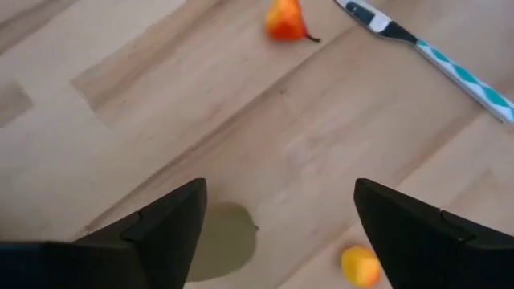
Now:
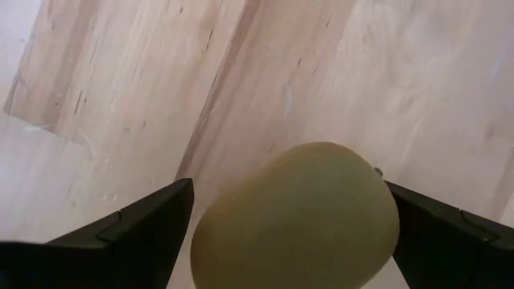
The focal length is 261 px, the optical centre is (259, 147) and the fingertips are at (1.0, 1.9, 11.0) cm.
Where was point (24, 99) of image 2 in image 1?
[87, 81]
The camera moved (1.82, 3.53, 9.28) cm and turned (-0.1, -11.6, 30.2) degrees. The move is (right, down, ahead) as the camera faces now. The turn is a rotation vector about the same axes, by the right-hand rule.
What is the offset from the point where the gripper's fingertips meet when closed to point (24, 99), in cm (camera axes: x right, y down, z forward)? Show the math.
In image 1: (87, 81)
Lens distortion: small
Without the rotation = (87, 81) rotated by (0.1, 11.6, -30.2) degrees = (144, 160)
Disparity in x = 144 - 24 = 120 px
Pixels from centre = 144 - 259 = -115 px
Depth = (focal length * move right - pixels from centre * move ahead) / disparity = (261 * 1.82 - (-115) * 9.28) / 120 = (475.02 - (-1067.2)) / 120 = 1542.22 / 120 = 12.9 cm
Right of the camera ≈ -11.8 cm
Down from the camera ≈ -2.4 cm
From the fingertips = (right, down, depth) - fingertips = (-11.8, -2.4, 12.9) - (1.0, 1.9, 11.0) = (-12.8, -4.3, 1.9) cm
Between the fingers? no
